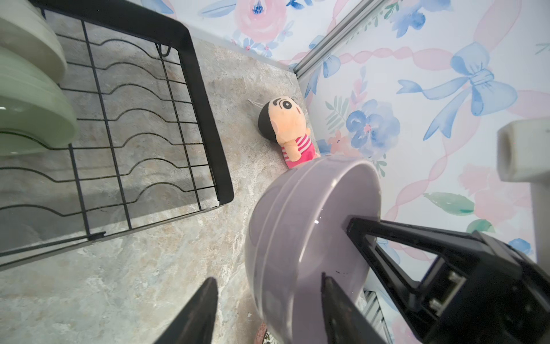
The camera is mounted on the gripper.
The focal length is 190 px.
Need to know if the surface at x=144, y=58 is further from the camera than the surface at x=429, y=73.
no
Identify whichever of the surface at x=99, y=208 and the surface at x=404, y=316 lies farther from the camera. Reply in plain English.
Of the surface at x=99, y=208 and the surface at x=404, y=316, the more remote from the camera is the surface at x=99, y=208.
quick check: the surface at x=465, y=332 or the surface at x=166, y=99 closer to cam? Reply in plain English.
Out of the surface at x=465, y=332 and the surface at x=166, y=99, closest to the camera is the surface at x=465, y=332.
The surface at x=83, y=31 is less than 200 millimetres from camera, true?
no
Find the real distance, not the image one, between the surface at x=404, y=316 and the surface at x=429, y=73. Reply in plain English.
The Euclidean distance from the surface at x=404, y=316 to the surface at x=429, y=73 measures 531 millimetres.
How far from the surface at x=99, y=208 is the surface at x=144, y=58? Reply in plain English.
The vector from the surface at x=144, y=58 to the surface at x=99, y=208 has a length of 234 millimetres.
